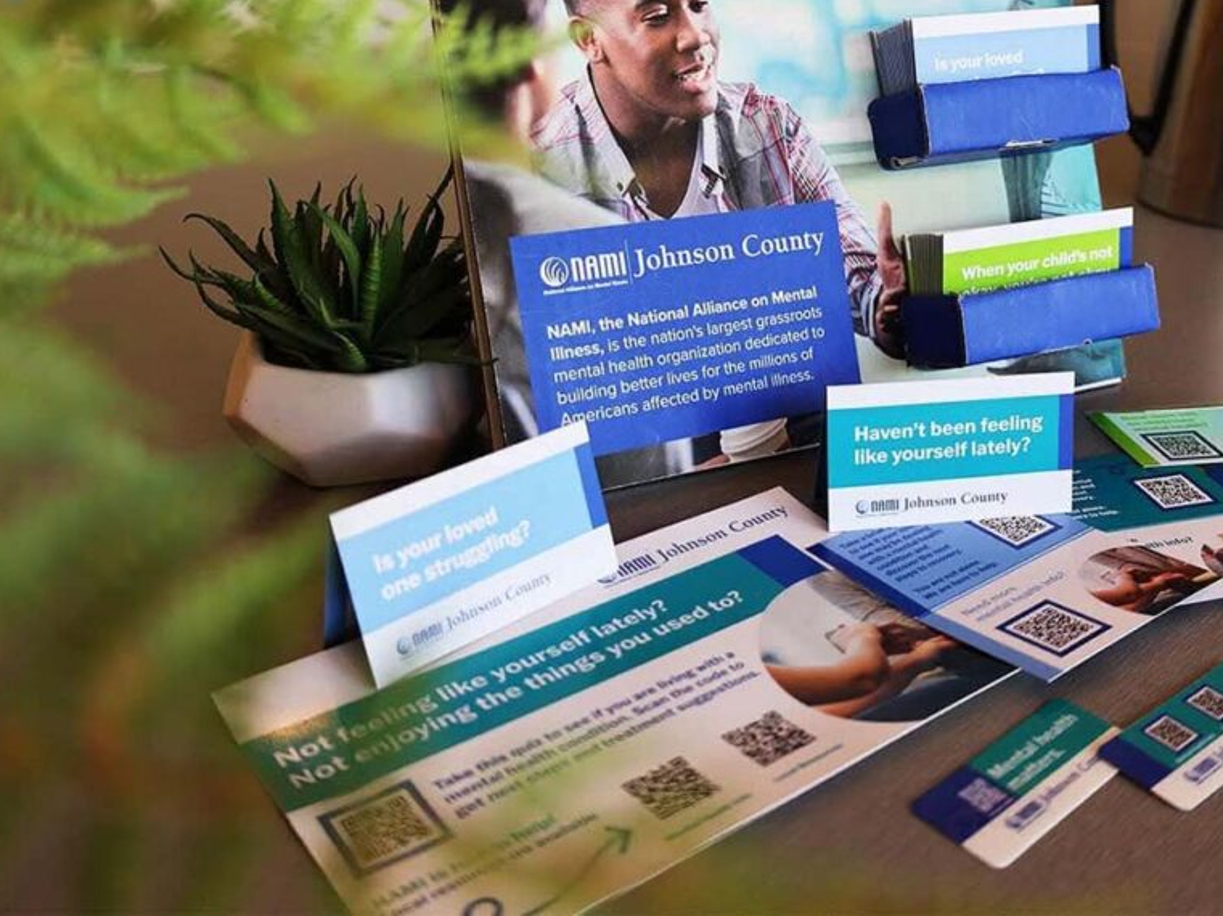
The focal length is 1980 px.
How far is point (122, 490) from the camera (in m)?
0.427
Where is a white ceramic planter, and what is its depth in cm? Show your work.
Pixel: (349, 417)
Opposite edges: (224, 410), (468, 426)
Size in pixels = sqrt((468 - 224)^2 + (426 - 410)^2) = 245 px
Actual size ≈ 8.7 cm
Depth = focal length * actual size / size in pixels = 1980 * 8.7 / 245 = 70.3 cm
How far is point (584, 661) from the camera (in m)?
0.629
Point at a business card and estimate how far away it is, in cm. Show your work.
Pixel: (473, 548)
Opposite edges: (354, 614), (598, 479)
Size in pixels = sqrt((598 - 354)^2 + (614 - 479)^2) = 279 px
Actual size ≈ 8.9 cm
Depth = focal length * actual size / size in pixels = 1980 * 8.9 / 279 = 63.2 cm
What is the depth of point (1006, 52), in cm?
79.7
